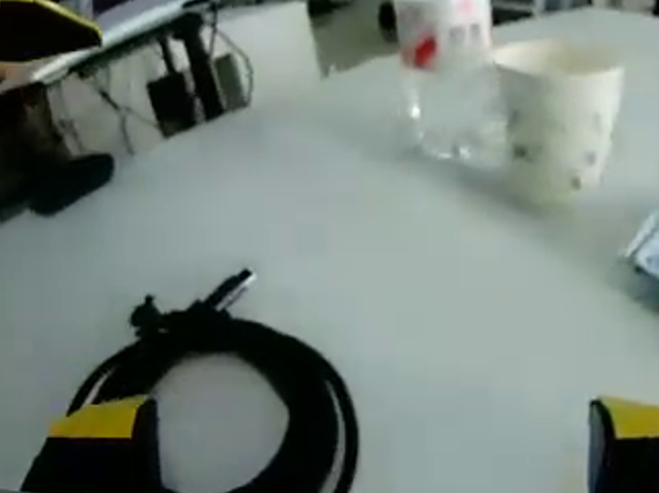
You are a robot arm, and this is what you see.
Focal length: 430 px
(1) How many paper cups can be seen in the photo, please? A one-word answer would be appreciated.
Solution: One
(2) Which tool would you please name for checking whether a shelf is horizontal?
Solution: A spirit level.
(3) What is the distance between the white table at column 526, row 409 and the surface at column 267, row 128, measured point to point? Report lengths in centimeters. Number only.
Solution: 34.1
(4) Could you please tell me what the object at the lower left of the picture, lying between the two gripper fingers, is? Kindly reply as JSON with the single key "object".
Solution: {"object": "coiled black cable"}
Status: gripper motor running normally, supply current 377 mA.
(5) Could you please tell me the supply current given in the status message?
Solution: The supply current is 377 mA.
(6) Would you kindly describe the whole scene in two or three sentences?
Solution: A pale tabletop fills most of the view, with a coiled black cable lying on it near two black and yellow gripper fingers. Towards the back stand a clear plastic bottle with a red and white label and a patterned paper cup. More furniture and some loose wires are visible in the blurry background.
